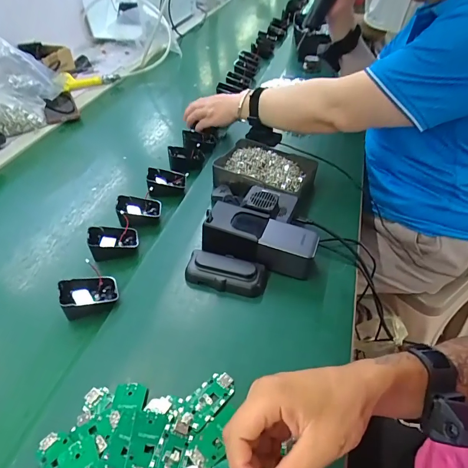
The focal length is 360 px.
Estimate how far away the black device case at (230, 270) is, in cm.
49.1
